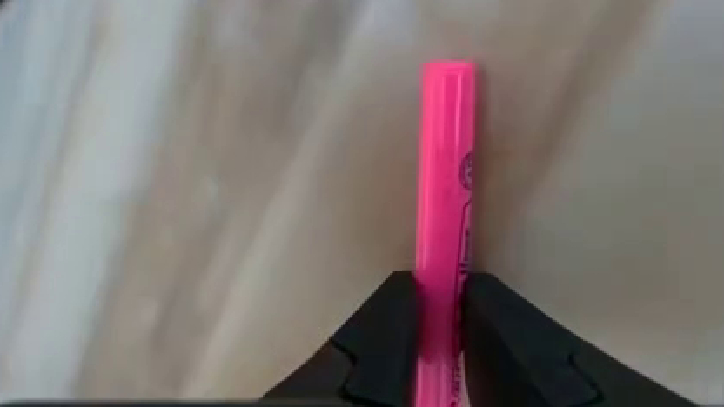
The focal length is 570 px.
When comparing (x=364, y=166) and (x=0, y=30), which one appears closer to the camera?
(x=364, y=166)

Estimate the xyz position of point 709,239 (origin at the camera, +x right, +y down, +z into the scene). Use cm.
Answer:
(5.7, 0.6, 8.9)

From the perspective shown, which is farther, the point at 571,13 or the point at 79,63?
the point at 79,63

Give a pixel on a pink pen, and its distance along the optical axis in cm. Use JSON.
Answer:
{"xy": [448, 159], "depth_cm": 9.4}

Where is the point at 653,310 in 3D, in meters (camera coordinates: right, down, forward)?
(0.051, 0.019, 0.095)

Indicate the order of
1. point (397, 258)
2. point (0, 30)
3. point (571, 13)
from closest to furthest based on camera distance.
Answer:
point (571, 13) < point (397, 258) < point (0, 30)

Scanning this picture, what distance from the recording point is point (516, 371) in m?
0.071

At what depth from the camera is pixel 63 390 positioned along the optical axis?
15.5cm

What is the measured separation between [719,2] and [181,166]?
0.103m

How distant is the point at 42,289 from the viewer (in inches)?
5.78

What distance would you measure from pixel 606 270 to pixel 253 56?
3.01 inches

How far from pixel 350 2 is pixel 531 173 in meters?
0.044

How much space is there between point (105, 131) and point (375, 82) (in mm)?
64

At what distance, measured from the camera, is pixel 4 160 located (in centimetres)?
14.0

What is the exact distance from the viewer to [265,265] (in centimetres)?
12.1

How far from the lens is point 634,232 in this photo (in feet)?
0.306

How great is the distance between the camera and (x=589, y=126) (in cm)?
9.1

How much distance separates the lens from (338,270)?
0.379 feet
